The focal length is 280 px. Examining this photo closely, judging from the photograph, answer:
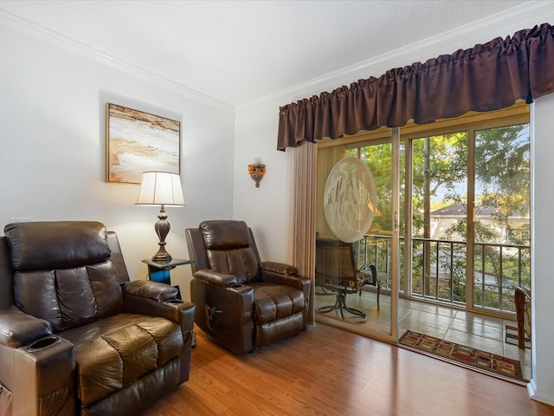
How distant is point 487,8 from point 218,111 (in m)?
2.87

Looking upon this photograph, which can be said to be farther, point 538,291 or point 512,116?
point 512,116

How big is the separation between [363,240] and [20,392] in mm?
2778

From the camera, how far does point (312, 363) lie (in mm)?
2219

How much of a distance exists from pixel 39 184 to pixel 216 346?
2.01m

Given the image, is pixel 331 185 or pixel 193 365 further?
pixel 331 185

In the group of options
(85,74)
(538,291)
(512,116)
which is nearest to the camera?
(538,291)

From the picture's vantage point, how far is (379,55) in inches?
102

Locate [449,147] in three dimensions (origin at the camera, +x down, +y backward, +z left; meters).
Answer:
(-0.81, -3.79, -2.33)

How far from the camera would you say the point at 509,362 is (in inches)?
90.5

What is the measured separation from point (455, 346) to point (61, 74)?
4.24 m

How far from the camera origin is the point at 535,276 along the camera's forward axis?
73.8 inches

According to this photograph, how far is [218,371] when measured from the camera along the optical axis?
6.91ft

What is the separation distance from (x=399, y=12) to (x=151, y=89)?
245 centimetres

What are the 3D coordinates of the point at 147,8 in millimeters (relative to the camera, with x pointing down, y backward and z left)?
(-1422, -1999, 923)

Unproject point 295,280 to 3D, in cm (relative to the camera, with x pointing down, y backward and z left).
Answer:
(71, -275, -18)

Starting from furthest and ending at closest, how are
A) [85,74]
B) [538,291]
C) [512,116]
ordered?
1. [512,116]
2. [85,74]
3. [538,291]

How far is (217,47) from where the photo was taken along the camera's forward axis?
8.10 feet

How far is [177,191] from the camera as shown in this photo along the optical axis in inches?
104

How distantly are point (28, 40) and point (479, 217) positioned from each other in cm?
490

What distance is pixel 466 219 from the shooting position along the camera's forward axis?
12.0ft

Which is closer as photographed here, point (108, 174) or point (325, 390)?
point (325, 390)

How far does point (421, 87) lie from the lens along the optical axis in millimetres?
2297
